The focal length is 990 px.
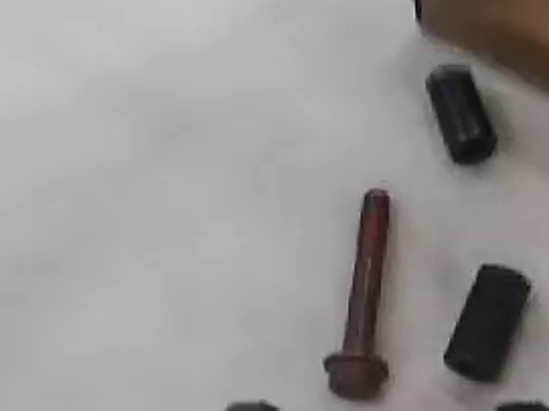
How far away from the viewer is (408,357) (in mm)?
307

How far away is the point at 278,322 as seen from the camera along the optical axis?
1.055ft

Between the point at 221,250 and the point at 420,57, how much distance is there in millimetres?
105

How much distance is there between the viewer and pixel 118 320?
33.2cm

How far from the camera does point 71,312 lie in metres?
0.337

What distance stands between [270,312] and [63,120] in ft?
0.379

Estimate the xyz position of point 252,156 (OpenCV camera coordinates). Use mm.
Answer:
(-8, -17, 357)

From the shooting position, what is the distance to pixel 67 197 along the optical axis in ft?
1.188

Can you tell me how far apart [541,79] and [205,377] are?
0.496ft

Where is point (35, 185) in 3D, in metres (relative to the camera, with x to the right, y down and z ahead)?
(-0.084, -0.007, 0.367)

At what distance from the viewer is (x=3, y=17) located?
1.356 feet

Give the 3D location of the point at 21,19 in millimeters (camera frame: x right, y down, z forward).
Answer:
(-99, -74, 411)

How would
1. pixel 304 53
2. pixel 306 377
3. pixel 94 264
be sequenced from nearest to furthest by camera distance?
pixel 306 377 < pixel 94 264 < pixel 304 53

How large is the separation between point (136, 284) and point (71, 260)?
26 millimetres

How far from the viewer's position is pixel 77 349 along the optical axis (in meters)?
0.330

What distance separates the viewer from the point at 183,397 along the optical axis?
0.315 metres

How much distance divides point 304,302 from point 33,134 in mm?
126

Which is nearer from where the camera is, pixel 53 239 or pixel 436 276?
pixel 436 276

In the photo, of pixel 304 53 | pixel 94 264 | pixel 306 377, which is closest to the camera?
pixel 306 377

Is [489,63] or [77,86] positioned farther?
[77,86]

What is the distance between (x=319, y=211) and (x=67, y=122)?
0.104 metres

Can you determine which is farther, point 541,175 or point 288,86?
point 288,86

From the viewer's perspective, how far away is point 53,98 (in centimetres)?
38.7
